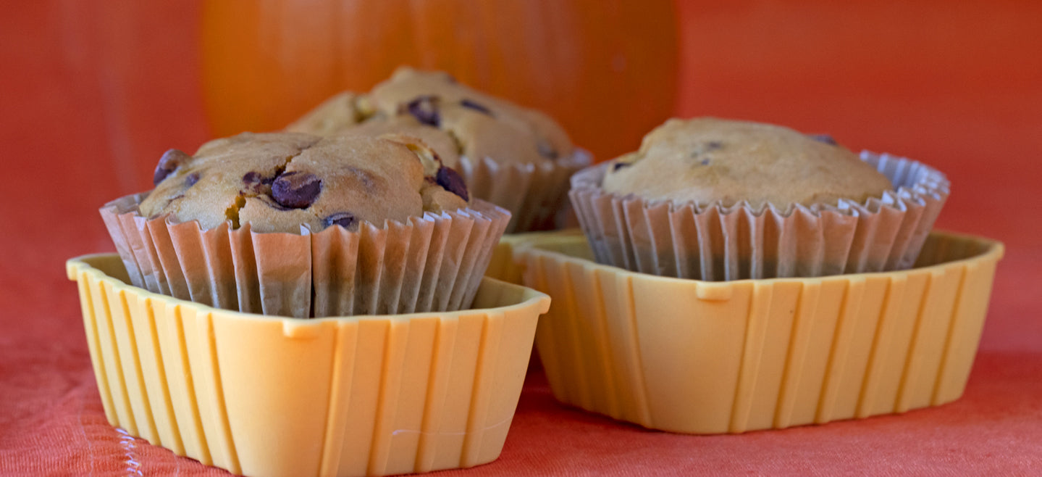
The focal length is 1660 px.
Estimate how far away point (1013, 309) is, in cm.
42.9
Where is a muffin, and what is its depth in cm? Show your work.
Location: (308, 227)
Edge pixels: (107, 223), (501, 230)
Size in pixels = sqrt((501 - 107)^2 + (230 - 223)^2) = 394 px
Physical size ≈ 6.9 cm
Distance from the camera = focal length * physical size / size in pixels = 1660 * 6.9 / 394 = 29.1 cm
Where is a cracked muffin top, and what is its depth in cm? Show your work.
Location: (303, 183)
Edge pixels: (156, 186), (458, 177)
Size in pixels = sqrt((458 - 156)^2 + (186 - 177)^2) = 302 px
Physical size ≈ 5.4 cm
Distance from the camera = focal length * physical size / size in pixels = 1660 * 5.4 / 302 = 29.7 cm
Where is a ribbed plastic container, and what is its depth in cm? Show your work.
Location: (761, 337)
Edge pixels: (536, 341), (977, 333)
Size in pixels = sqrt((977 - 536)^2 + (341 - 333)^2) = 441 px
Physical size ≈ 8.6 cm
Distance from the camera = focal length * physical size / size in pixels = 1660 * 8.6 / 441 = 32.4 cm
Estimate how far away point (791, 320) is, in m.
0.315
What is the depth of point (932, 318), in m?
0.335
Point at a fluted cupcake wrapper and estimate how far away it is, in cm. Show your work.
Location: (311, 262)
Edge pixels: (120, 256), (486, 265)
Size in pixels = sqrt((486 - 120)^2 + (265 - 256)^2) = 366 px
Physical size ≈ 6.4 cm
Distance from the camera = focal length * physical size / size in pixels = 1660 * 6.4 / 366 = 29.0 cm
